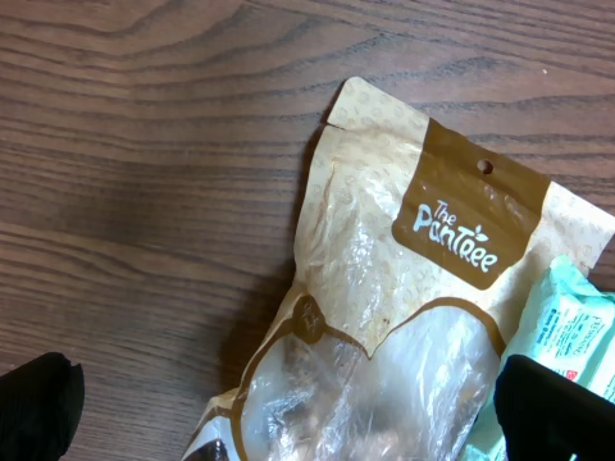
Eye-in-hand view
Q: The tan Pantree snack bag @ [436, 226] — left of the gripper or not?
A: No.
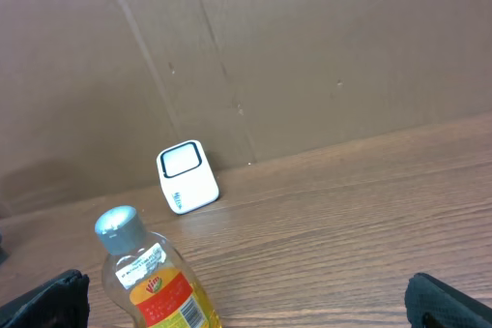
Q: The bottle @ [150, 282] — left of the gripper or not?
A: Yes.
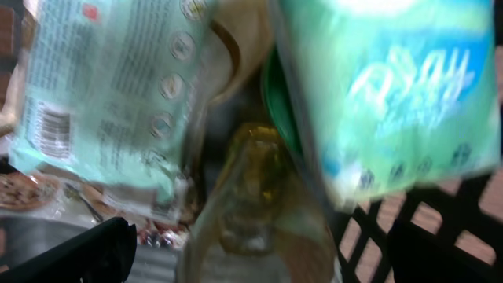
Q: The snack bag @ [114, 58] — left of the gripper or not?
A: Yes.
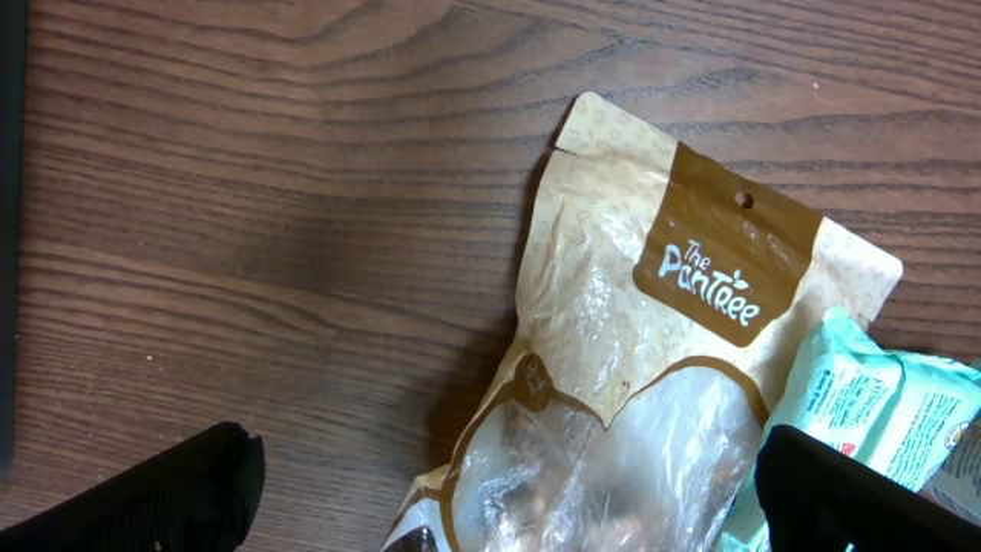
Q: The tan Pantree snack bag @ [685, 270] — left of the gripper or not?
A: No.
